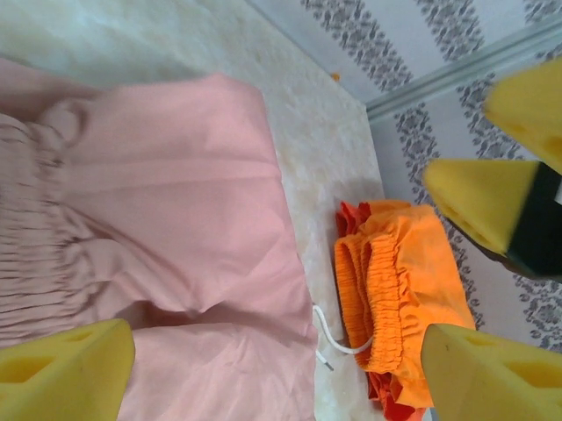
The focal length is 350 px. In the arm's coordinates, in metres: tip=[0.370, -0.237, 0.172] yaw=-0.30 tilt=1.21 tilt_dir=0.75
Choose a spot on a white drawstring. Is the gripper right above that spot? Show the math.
White drawstring: at (362, 348)
Spot straight below the gripper: (38, 363)
Gap right in the picture: about 0.323 m
Gap up in the picture: about 0.039 m
Picture right, in the arm's axes = (cos(yaw), sin(yaw)) = (cos(-0.30), sin(-0.30)) = (0.955, -0.296)
Picture up, in the arm's axes = (-sin(yaw), cos(yaw)) = (0.296, 0.955)
Move = gap right * picture right + gap up * picture up = 0.323 * (0.955, -0.296) + 0.039 * (0.296, 0.955) = (0.320, -0.058) m
Goal = tip + move = (0.370, -0.237) + (0.320, -0.058) = (0.690, -0.295) m
Distance to move = sqrt(0.320^2 + (-0.058)^2) = 0.325 m
Lined up (within 0.02 m)? 0.325 >= 0.02, so no
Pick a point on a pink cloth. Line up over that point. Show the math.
Pink cloth: at (154, 225)
Spot straight below the gripper: (38, 363)
Gap right in the picture: about 0.021 m
Gap up in the picture: about 0.074 m
Picture right, in the arm's axes = (cos(yaw), sin(yaw)) = (cos(-0.30), sin(-0.30)) = (0.955, -0.296)
Picture up, in the arm's axes = (-sin(yaw), cos(yaw)) = (0.296, 0.955)
Move = gap right * picture right + gap up * picture up = 0.021 * (0.955, -0.296) + 0.074 * (0.296, 0.955) = (0.042, 0.064) m
Goal = tip + move = (0.370, -0.237) + (0.042, 0.064) = (0.412, -0.173) m
Distance to move = sqrt(0.042^2 + 0.064^2) = 0.077 m
Lined up before the move (within 0.02 m)? 0.077 >= 0.02, so no
